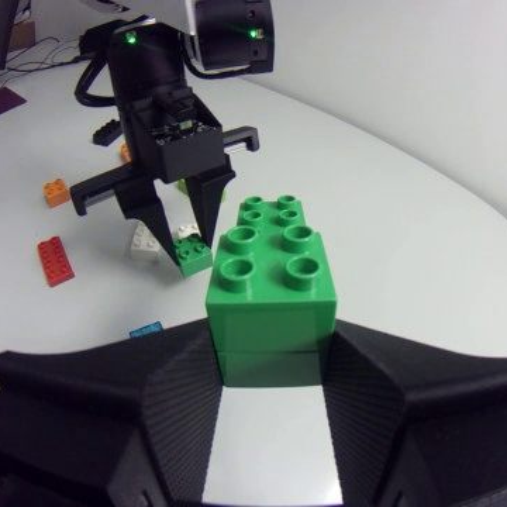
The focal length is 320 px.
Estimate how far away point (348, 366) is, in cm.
6.8
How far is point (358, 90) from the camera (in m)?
0.703
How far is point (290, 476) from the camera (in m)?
0.208
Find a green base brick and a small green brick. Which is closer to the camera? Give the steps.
Green base brick: at (251, 368), depth ≈ 8.6 cm
Small green brick: at (195, 254), depth ≈ 28.0 cm
Compare the depths: 8.6 < 28.0
Closer to the camera: green base brick
